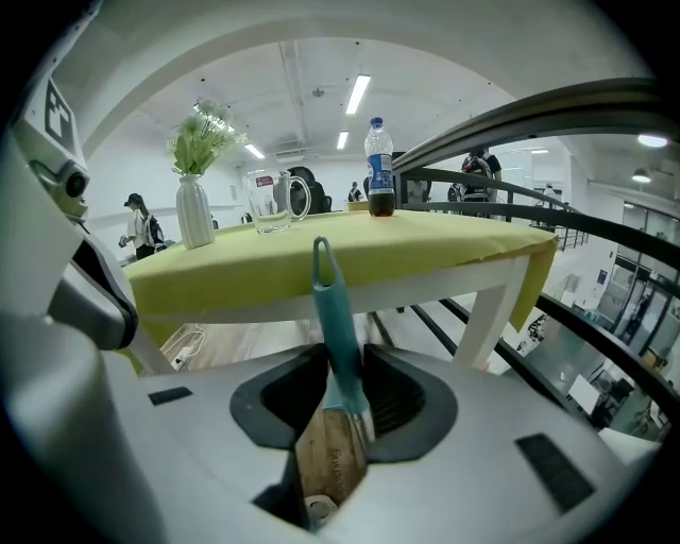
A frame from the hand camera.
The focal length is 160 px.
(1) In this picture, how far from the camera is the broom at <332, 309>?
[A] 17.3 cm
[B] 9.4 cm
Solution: [B]
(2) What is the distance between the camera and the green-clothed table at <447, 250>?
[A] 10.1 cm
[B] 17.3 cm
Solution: [A]
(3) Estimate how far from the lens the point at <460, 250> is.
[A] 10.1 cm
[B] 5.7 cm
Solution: [A]
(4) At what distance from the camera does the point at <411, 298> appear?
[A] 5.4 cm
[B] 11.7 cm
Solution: [B]
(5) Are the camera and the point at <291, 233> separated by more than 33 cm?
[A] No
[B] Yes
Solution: [A]
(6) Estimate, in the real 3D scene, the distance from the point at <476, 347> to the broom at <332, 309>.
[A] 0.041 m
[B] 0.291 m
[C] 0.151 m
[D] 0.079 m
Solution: [B]
